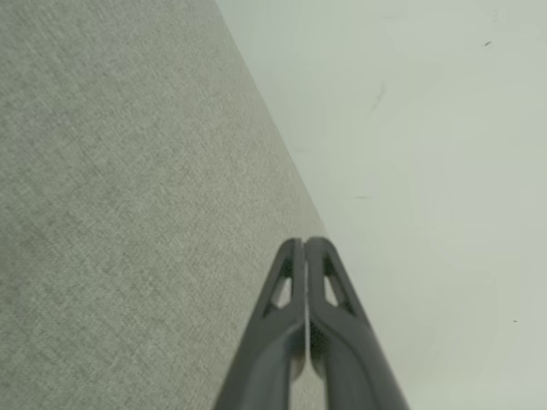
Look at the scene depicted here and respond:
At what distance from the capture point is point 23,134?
145 millimetres

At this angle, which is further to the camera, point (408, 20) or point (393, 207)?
point (393, 207)

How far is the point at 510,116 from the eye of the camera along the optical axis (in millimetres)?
472

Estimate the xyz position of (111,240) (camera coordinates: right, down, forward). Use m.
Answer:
(-0.061, 0.013, 0.168)

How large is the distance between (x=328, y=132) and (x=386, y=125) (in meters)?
0.070

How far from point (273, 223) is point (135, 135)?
5.33 inches

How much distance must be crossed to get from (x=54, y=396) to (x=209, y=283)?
91 millimetres

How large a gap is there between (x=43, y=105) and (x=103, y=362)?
0.302 ft

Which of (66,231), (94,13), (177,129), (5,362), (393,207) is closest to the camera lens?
(5,362)

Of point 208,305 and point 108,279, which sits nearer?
point 108,279

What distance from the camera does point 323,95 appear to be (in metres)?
0.503

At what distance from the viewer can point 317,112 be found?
1.691 ft

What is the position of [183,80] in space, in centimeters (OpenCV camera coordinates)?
(-5.2, -7.1, 24.7)

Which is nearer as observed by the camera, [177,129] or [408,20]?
[177,129]

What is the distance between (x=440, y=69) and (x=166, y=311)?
0.408 meters

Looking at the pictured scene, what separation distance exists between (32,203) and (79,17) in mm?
88

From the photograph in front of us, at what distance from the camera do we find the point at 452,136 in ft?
1.633

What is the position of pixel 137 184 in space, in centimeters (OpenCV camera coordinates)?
(-5.8, -0.9, 18.7)

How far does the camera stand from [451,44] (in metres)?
0.447

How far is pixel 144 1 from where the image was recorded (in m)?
0.231

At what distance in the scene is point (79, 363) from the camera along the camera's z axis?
0.145 m

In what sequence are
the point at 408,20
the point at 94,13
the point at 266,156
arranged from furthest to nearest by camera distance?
the point at 408,20 → the point at 266,156 → the point at 94,13

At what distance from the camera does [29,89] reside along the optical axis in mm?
151
